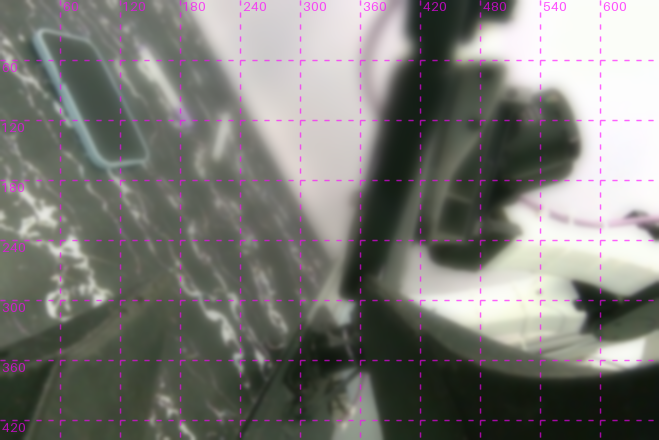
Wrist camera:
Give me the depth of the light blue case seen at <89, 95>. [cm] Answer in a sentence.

From the viewpoint of this photo, the light blue case seen at <89, 95> is 41.7 cm away.

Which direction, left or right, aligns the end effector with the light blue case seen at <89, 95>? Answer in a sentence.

With the gripper as reference, the light blue case seen at <89, 95> sits to the left.

